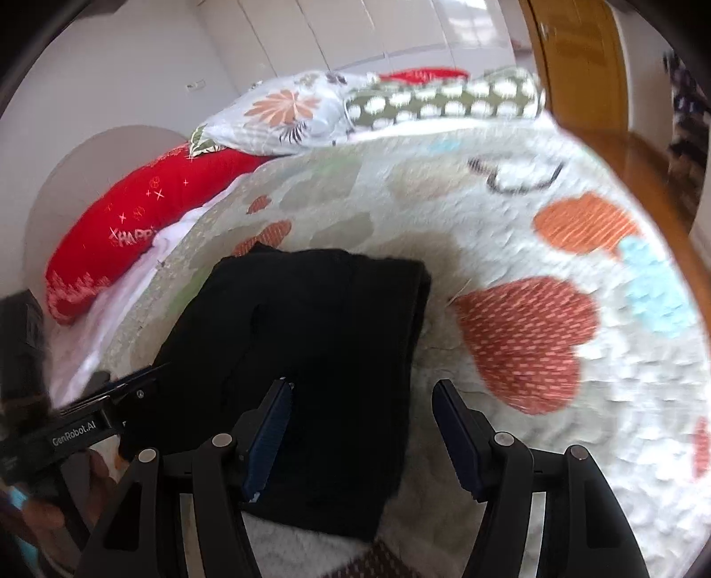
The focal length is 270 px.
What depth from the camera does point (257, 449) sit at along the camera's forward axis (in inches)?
2.86

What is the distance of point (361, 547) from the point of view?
99 millimetres

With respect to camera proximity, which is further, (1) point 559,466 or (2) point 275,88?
(2) point 275,88

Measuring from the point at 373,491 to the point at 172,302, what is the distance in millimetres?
356

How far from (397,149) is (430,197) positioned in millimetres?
176

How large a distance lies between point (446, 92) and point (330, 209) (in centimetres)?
36.0

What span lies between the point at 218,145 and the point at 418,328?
705mm

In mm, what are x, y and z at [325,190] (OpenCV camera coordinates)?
(-44, -171, 346)

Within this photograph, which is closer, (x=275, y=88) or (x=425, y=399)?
(x=425, y=399)

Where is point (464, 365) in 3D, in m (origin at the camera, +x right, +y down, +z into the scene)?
(0.059, 0.028, 0.142)

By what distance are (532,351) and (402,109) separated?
0.514 m

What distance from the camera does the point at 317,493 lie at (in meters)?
0.110

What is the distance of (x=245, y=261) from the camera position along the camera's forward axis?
0.217 meters

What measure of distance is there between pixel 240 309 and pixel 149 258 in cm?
62.3

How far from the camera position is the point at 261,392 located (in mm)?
140

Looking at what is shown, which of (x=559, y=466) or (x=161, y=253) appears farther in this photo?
(x=161, y=253)

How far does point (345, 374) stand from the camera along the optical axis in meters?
0.136

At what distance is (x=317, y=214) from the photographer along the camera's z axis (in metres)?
0.314

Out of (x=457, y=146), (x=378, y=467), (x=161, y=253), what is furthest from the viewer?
(x=161, y=253)

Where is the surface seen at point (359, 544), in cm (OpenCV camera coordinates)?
(0.1, 11.3, 10.1)

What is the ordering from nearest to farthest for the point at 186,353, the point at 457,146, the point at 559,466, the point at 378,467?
the point at 559,466 → the point at 378,467 → the point at 186,353 → the point at 457,146

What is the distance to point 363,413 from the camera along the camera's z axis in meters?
0.124

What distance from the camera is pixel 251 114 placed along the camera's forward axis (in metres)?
0.495
